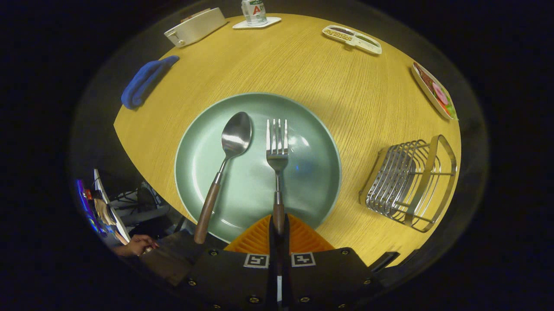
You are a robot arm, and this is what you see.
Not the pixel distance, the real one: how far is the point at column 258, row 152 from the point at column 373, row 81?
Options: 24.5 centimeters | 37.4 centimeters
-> 24.5 centimeters
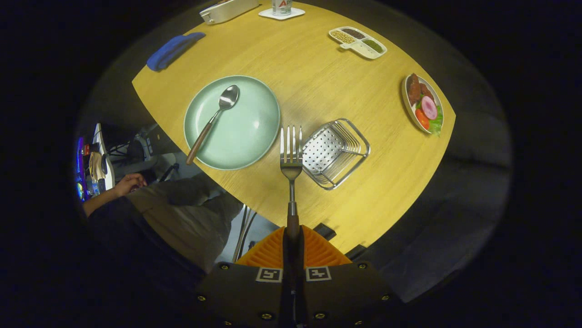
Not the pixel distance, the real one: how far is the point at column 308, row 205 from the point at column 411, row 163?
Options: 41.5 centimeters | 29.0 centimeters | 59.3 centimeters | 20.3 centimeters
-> 29.0 centimeters
